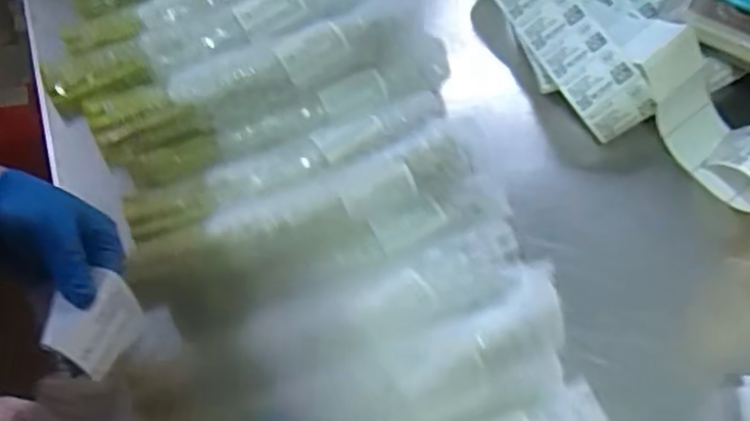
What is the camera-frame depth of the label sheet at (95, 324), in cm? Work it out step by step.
Edge pixels: (125, 280), (50, 357)
Actual span across the view ≈ 6.6 cm
Apparent span = √((125 - 50)² + (357 - 280)²) = 107 px
Focal length ≈ 720 px
Distance from the camera = focal length · actual span / apparent span = 720 · 6.6 / 107 = 44.4 cm
